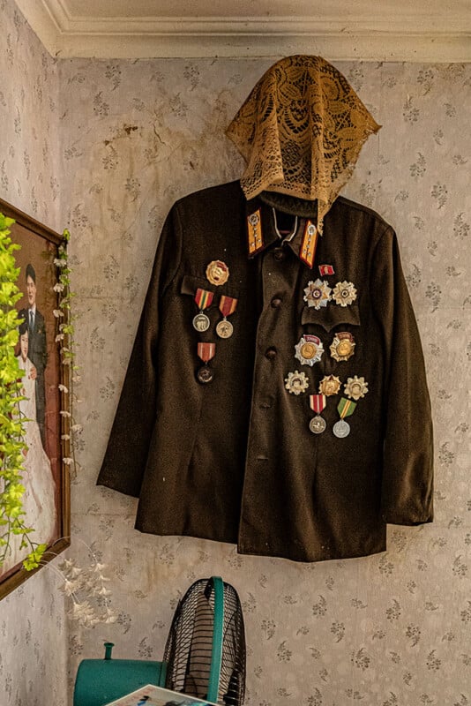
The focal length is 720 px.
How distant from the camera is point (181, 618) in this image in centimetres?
171

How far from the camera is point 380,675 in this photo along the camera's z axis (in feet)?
7.21

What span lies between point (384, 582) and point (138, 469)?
82 cm

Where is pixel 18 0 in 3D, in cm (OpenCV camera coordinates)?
(-55, -90, 183)

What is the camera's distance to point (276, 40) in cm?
216

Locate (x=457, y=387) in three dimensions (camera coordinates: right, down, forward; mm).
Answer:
(670, 105, 2170)

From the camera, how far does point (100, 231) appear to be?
7.32 feet

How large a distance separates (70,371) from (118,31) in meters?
1.03

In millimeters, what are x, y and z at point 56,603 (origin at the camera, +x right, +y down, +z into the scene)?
(-531, 743, 2137)

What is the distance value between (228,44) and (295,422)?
1153 millimetres

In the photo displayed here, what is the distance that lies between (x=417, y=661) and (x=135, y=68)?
2.01m

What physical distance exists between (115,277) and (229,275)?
0.38 metres

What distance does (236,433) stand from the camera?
2.10m

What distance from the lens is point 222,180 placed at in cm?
222

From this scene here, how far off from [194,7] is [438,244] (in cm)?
99

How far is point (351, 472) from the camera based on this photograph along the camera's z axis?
2.08 m

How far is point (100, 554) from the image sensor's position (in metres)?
2.23

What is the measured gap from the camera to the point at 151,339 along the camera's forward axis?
2104mm
